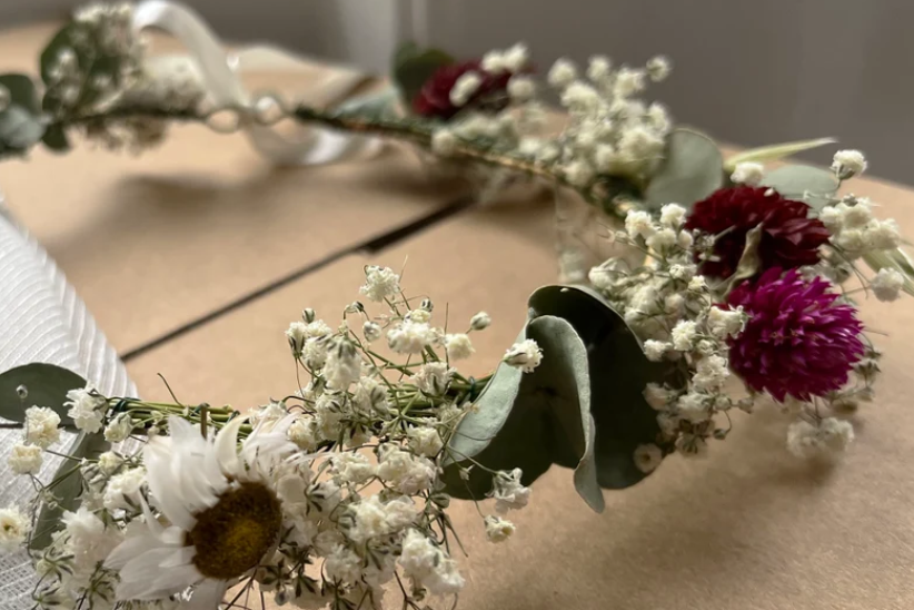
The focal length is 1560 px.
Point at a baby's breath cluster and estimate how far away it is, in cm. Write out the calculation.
Location: (275, 497)
Edges: (38, 571), (532, 370)
Span in the image = √((532 - 38)² + (571 - 370)²) = 533 px
Real span ≈ 7.6 cm
Distance from the camera = focal length · real span / span in the image = 1560 · 7.6 / 533 = 22.2 cm
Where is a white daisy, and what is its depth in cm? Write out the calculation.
Location: (202, 517)
Edges: (149, 600), (286, 419)
Span in the image = √((286 - 149)² + (600 - 419)²) = 227 px
Real span ≈ 3.1 cm
Distance from the camera = focal length · real span / span in the image = 1560 · 3.1 / 227 = 21.3 cm
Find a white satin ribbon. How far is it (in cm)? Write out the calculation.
Location: (240, 99)
Edges: (138, 5), (364, 155)
Span in the image = √((364 - 138)² + (155 - 5)²) = 271 px
Real span ≈ 7.1 cm
Distance from the camera = focal length · real span / span in the image = 1560 · 7.1 / 271 = 40.9 cm
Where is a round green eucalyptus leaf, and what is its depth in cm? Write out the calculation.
Location: (608, 380)
Edges: (579, 288), (641, 478)
Span in the image = √((641 - 579)² + (478 - 288)²) = 200 px
Real span ≈ 3.3 cm
Distance from the camera = focal length · real span / span in the image = 1560 · 3.3 / 200 = 25.7 cm
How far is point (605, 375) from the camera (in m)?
0.263
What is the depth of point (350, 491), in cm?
22.3
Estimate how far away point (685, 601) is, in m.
0.245
